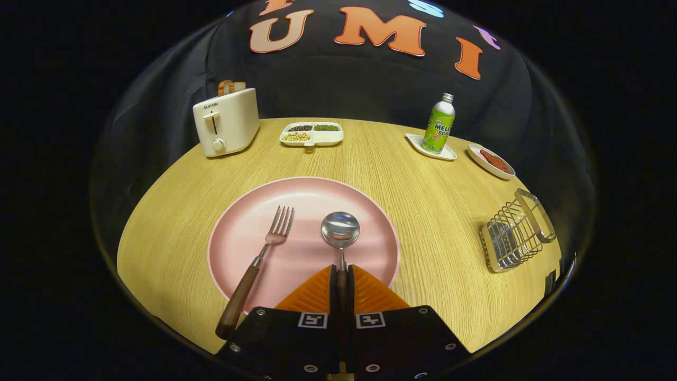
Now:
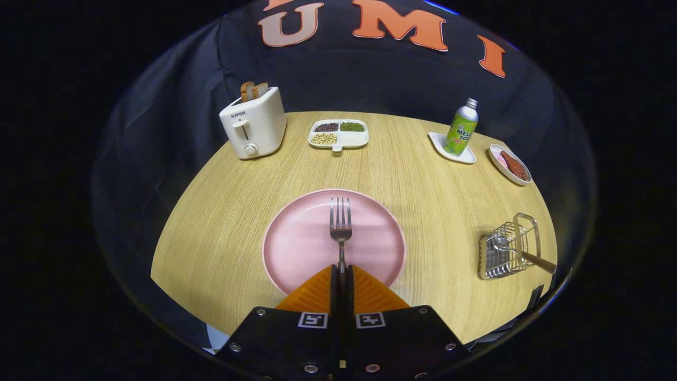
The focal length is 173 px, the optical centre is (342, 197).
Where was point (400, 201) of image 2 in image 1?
[381, 193]
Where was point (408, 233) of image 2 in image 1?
[397, 225]
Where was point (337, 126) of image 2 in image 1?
[311, 127]
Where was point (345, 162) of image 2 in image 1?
[317, 158]
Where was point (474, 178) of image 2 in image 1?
[457, 173]
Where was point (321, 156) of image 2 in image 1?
[292, 153]
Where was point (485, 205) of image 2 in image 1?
[475, 197]
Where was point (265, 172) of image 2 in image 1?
[230, 169]
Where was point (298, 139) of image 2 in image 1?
[269, 140]
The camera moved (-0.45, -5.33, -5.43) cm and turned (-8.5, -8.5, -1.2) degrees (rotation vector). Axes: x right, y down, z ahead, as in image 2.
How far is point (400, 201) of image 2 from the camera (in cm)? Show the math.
Match in image 1: (381, 193)
Lens distortion: small
Corrected for the turn = (381, 193) rotated by (8.5, 8.5, 1.2) degrees = (410, 167)
Disparity in y = 167 - 201 = -34 px
Pixels from centre = 167 - 197 = -30 px
Depth = (focal length · move down - pixels from centre · move ahead) / disparity = (173 · (-5.33) - (-30) · (-5.43)) / (-34) = (-922.09 - 162.9) / (-34) = -1084.99 / (-34) = 31.9 cm
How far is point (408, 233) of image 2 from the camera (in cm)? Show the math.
Match in image 1: (397, 225)
Lens distortion: too large to triangulate
Depth ≈ 26.7 cm
